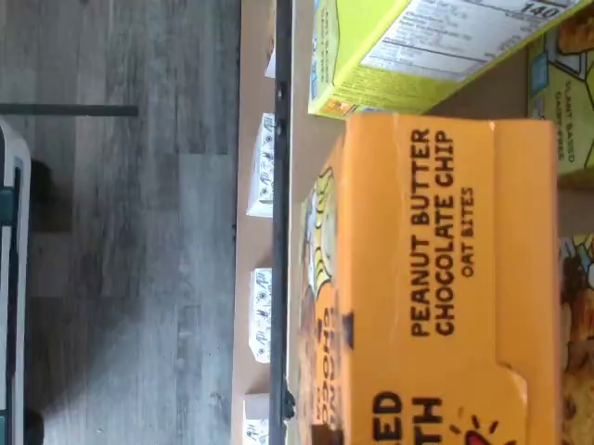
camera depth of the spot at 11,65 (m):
0.96
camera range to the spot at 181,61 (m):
1.00
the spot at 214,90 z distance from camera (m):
1.01
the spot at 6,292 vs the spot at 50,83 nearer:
spot at 6,292
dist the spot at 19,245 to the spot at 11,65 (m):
0.44
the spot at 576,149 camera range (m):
0.25
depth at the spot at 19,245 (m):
0.68
